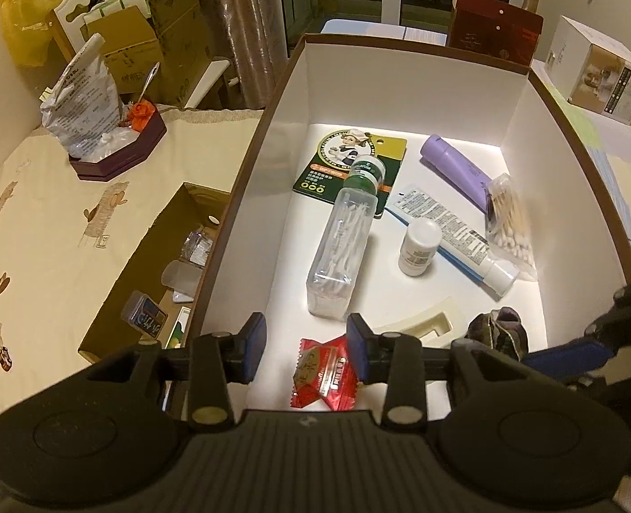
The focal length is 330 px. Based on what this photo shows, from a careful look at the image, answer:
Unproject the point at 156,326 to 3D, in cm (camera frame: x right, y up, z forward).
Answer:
(-26.0, -11.7, 49.3)

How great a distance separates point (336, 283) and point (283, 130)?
5.40 inches

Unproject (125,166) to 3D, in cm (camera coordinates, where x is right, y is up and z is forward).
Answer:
(-48.8, 22.5, 73.0)

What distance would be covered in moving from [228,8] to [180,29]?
0.259 meters

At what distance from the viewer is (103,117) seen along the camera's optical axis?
0.714 meters

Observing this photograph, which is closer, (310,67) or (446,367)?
(446,367)

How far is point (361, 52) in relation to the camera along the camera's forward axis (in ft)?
0.902

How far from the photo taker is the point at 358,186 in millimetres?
277

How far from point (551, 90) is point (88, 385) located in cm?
68.1

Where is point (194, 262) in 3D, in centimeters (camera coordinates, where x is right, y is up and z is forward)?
(-21.5, -1.1, 56.3)

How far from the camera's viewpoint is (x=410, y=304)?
253 mm

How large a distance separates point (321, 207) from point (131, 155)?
2.178 ft

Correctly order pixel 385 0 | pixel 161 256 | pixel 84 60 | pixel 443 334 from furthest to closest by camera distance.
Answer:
1. pixel 385 0
2. pixel 84 60
3. pixel 161 256
4. pixel 443 334

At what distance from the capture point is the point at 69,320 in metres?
0.534

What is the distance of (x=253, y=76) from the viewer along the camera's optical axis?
50.93 inches

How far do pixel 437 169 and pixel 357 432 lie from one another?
0.307 m

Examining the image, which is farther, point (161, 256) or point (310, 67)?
point (161, 256)

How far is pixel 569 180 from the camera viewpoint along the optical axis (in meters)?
0.201

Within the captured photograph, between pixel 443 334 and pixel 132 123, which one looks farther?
pixel 132 123

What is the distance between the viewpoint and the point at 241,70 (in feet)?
3.957

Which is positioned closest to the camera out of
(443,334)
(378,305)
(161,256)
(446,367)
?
(446,367)

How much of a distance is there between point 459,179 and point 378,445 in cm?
29.5

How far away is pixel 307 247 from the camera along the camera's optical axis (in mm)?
285
